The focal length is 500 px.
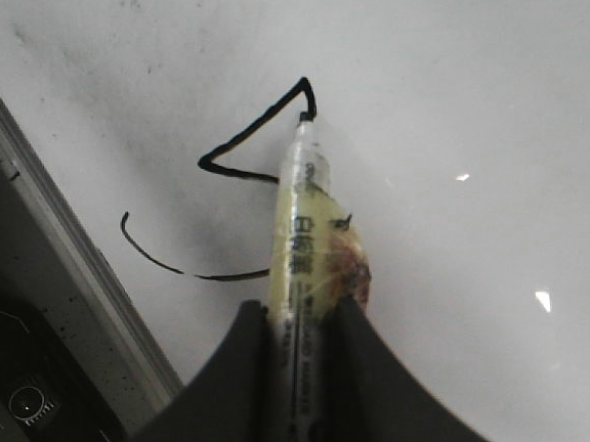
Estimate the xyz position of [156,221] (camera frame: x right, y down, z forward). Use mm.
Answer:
(-58, 0, 213)

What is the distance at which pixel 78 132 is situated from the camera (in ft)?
0.720

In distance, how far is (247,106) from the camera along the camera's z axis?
0.607ft

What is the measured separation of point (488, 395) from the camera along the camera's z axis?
17.1 centimetres

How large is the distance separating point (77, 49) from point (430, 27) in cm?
14.5

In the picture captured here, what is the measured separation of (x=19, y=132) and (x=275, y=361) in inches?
7.44

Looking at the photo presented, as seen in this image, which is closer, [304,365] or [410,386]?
[410,386]

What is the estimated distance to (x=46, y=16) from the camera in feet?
0.701

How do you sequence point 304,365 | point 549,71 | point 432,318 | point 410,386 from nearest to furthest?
point 410,386 < point 304,365 < point 549,71 < point 432,318

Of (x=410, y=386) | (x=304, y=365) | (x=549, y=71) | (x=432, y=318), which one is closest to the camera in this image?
(x=410, y=386)

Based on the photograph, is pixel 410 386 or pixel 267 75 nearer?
pixel 410 386

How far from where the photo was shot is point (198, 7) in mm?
185

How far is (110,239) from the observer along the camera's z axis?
225mm

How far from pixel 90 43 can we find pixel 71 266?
98 mm

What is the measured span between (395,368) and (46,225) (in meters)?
0.197

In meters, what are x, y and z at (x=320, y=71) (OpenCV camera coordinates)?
(0.009, -0.052, 0.171)

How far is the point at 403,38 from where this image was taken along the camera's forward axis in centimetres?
15.8

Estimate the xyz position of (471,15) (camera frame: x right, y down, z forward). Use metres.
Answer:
(0.053, -0.062, 0.149)

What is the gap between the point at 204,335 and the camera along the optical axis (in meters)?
0.215

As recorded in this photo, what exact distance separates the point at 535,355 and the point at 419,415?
109 mm

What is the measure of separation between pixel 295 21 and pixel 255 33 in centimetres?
1.6

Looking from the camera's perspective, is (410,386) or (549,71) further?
(549,71)

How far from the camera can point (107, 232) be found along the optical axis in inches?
8.86
